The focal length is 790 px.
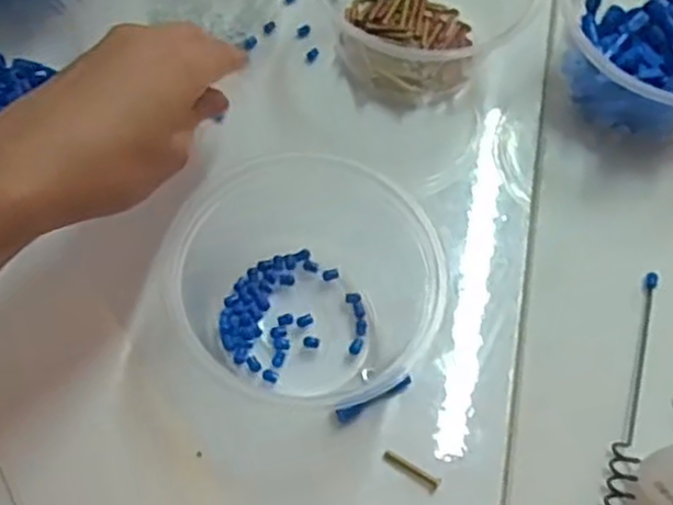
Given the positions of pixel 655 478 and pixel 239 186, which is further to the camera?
pixel 239 186

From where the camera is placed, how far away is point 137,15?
0.437 metres

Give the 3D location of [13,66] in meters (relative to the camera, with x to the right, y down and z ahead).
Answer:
(-0.173, -0.100, 0.408)

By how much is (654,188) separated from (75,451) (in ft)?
1.042

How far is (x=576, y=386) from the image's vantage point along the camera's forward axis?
1.224ft

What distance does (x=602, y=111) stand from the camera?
0.423 m

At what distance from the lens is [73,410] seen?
339 millimetres

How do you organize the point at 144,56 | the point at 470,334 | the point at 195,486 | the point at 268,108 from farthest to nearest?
the point at 268,108 → the point at 470,334 → the point at 195,486 → the point at 144,56

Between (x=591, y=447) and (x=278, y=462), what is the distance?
139 mm

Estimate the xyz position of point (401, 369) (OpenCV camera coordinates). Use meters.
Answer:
(0.029, 0.054, 0.366)

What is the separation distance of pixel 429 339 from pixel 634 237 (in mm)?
121

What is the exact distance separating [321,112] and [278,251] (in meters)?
0.088

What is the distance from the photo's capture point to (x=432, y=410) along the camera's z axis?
1.180ft

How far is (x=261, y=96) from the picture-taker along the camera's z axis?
427 millimetres

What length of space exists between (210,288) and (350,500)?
0.116 metres

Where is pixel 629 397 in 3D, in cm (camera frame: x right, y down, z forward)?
(13.1, 6.6, 37.2)

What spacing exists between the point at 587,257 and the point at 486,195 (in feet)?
0.188

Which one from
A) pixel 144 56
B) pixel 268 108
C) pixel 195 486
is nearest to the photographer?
pixel 144 56

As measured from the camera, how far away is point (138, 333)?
35.9cm

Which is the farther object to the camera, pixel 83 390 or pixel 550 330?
pixel 550 330

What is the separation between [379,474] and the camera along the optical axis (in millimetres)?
348

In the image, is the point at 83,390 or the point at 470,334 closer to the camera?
the point at 83,390

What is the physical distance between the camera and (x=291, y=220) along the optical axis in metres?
0.388
